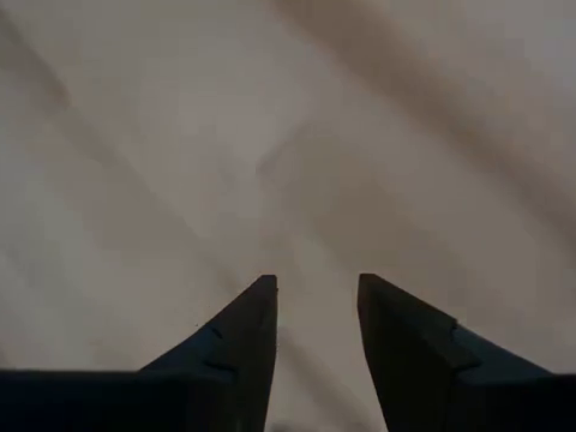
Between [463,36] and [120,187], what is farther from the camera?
[120,187]

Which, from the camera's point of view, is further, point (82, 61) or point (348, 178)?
point (82, 61)

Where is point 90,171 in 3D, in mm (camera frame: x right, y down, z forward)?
(-109, -25, 212)

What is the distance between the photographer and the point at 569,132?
17.8cm

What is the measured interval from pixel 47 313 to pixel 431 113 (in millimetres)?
230

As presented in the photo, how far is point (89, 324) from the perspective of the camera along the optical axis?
21.1 centimetres

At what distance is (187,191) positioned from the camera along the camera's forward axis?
0.668 ft

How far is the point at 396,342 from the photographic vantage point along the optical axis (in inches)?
3.04

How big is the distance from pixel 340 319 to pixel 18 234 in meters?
0.186

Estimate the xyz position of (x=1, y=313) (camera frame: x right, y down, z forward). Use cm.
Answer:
(-16.6, 5.7, 21.9)

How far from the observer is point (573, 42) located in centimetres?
17.8

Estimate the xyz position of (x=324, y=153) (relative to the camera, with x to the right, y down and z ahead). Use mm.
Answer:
(18, -31, 194)

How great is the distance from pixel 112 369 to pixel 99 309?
0.033 metres

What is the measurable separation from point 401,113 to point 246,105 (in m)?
0.077

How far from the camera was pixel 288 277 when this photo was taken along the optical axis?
0.641 ft

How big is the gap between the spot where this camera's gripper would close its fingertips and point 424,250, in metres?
0.096

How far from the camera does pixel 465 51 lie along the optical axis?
0.606ft

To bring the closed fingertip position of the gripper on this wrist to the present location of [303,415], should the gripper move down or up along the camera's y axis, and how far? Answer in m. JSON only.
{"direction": "down", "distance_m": 0.081}

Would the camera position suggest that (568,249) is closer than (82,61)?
Yes

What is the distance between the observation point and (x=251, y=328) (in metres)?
0.072

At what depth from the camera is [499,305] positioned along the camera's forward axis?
0.181m

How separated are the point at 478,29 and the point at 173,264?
18.8 centimetres

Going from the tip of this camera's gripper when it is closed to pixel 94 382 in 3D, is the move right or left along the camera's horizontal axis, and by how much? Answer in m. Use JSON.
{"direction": "left", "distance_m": 0.026}

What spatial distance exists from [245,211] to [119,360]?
10.7 centimetres

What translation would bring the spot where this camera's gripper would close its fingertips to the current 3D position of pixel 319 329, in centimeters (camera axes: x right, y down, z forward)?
(0.8, 3.7, 8.4)
